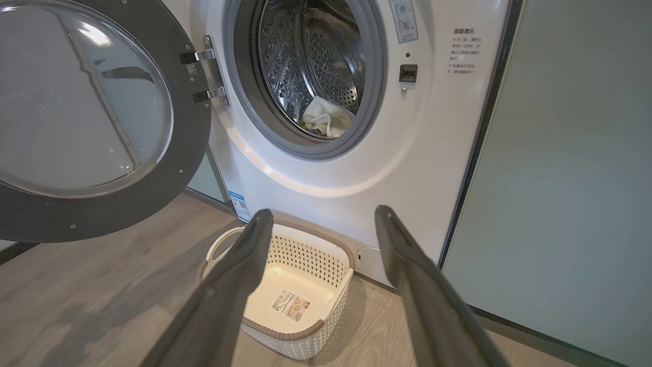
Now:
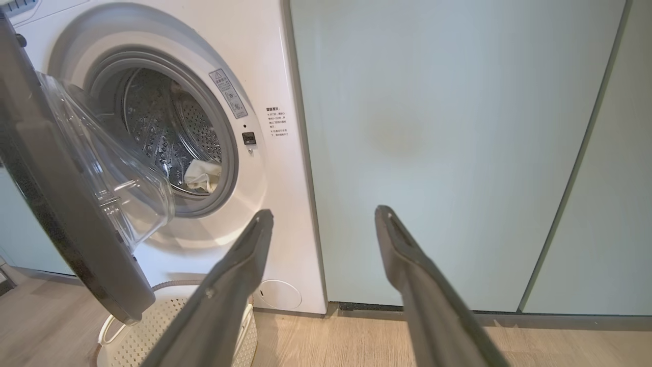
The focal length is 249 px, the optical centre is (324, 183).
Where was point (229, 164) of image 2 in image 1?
[369, 106]
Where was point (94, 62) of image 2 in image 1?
out of view
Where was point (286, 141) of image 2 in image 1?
[467, 82]
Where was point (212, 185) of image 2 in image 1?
[332, 129]
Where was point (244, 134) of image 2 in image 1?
[403, 67]
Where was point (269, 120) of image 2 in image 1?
[453, 48]
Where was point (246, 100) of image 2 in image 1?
[424, 16]
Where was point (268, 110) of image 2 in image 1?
[456, 32]
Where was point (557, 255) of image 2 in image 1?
out of view
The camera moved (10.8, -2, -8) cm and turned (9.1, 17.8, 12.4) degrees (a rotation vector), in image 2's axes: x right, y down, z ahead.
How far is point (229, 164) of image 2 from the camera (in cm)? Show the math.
In image 1: (369, 106)
Lens distortion: small
Without the rotation = (369, 106) rotated by (-9.1, -17.8, -12.4) degrees = (278, 148)
Shift in x = 278 - 229 = 49 px
Pixels from centre = 278 - 324 = -46 px
Depth = (focal length * move right - pixels from centre * move ahead) / shift = (249 * 10.8 - (-46) * (-8)) / 49 = (2689.2 - 368) / 49 = 2321.2 / 49 = 47.4 cm
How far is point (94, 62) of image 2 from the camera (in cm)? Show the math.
In image 1: out of view, so can't triangulate
Estimated depth: about 41.3 cm
